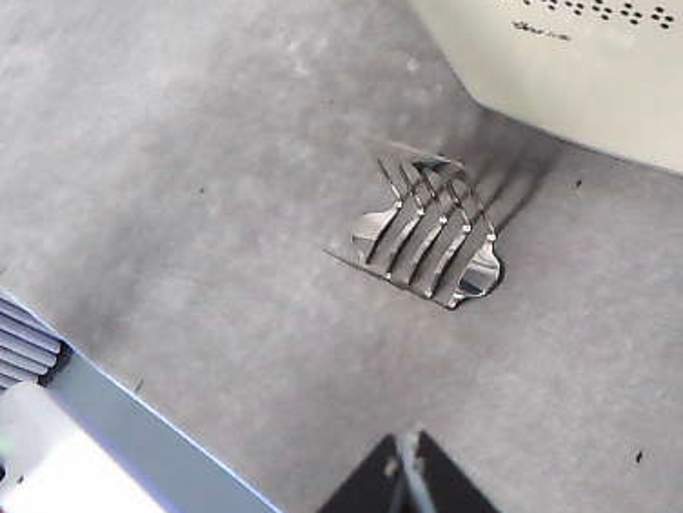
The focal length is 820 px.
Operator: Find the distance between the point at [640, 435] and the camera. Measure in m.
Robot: 0.387 meters
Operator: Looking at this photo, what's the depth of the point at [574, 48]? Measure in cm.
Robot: 36.9 centimeters
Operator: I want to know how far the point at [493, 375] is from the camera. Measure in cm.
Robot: 44.3 centimeters
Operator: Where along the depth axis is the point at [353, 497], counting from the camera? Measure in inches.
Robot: 4.1 inches
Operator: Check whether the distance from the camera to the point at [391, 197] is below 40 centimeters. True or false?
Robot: false
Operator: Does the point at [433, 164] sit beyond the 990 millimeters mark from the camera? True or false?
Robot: false
